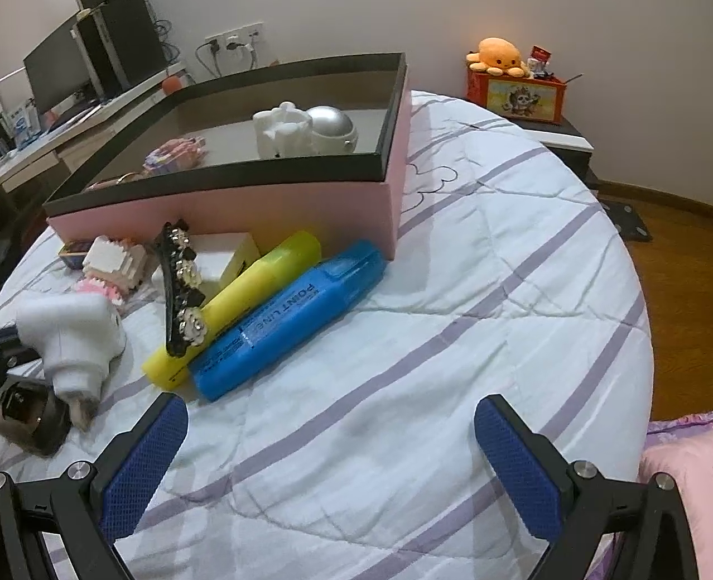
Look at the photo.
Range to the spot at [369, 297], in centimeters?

~15.9 centimeters

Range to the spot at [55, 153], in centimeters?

~79.4 centimeters

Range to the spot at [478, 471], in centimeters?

~10.2 centimeters

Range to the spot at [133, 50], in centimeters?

~81.2 centimeters

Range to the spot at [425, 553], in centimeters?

~8.5 centimeters

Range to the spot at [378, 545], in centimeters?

~8.9 centimeters

